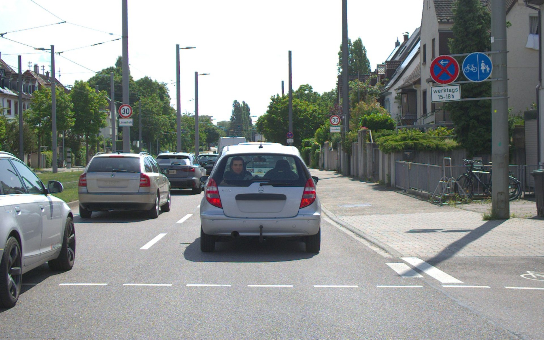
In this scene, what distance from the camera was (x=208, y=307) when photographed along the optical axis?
30.9 feet

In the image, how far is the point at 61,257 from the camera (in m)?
11.3

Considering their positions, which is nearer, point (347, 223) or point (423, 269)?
point (423, 269)

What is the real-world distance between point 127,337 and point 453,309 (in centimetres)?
329

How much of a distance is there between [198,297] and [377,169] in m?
35.0

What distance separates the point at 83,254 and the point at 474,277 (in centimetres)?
561

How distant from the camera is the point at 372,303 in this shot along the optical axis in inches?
383

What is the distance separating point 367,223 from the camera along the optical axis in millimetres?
19899

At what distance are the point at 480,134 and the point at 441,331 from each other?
27.0m

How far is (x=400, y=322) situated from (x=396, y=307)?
899 mm

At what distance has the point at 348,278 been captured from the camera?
11.6 meters

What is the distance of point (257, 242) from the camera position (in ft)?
43.5

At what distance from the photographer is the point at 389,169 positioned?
39.8 m

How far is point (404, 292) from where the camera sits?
1039cm

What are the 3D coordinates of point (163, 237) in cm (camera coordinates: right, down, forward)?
(-185, 122, 1679)

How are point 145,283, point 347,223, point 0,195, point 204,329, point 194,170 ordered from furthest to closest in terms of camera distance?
point 194,170 > point 347,223 > point 145,283 > point 0,195 > point 204,329

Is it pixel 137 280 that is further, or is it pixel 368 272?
pixel 368 272

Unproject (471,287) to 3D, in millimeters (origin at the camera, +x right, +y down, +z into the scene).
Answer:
(2254, 1342, 10857)

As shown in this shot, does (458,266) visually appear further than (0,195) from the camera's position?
Yes

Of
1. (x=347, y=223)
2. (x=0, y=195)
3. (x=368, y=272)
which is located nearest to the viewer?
(x=0, y=195)

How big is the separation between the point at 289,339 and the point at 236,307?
1.62 m

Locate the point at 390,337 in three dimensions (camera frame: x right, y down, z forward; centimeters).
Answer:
(99, 139, 797)

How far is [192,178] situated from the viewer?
33711 millimetres
